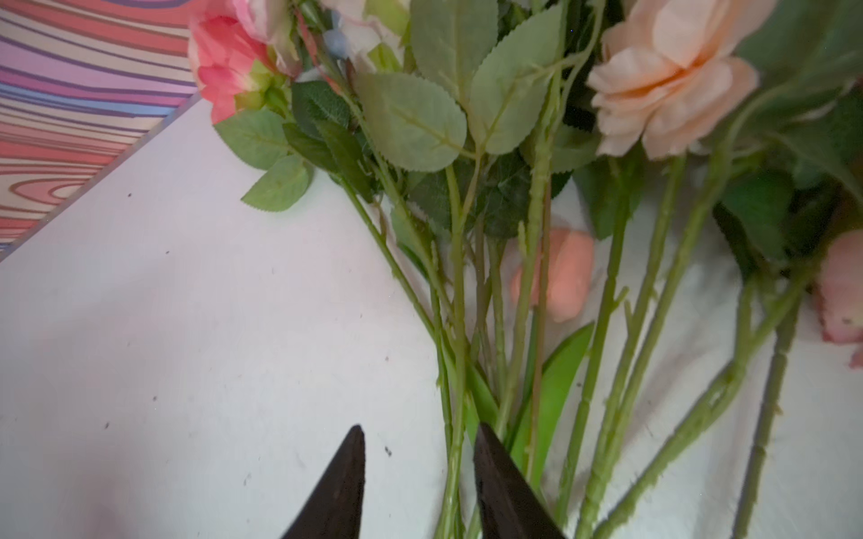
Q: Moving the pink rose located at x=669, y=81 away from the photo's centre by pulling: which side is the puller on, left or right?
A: right
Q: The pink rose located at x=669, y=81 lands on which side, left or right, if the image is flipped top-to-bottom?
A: right
